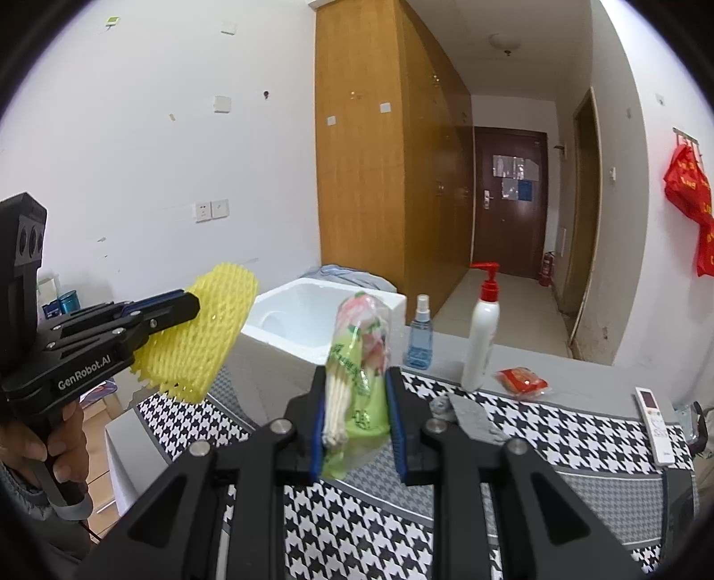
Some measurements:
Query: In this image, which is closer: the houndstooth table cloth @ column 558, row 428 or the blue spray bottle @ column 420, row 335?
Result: the houndstooth table cloth
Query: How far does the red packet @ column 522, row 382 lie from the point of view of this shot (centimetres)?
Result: 36.4 centimetres
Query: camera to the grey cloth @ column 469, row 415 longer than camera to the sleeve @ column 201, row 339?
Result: yes
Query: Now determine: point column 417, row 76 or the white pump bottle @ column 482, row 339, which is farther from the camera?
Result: point column 417, row 76
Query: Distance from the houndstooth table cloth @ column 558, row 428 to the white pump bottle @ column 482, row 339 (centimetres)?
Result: 18.8 centimetres
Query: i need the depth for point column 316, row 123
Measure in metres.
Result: 1.445 metres
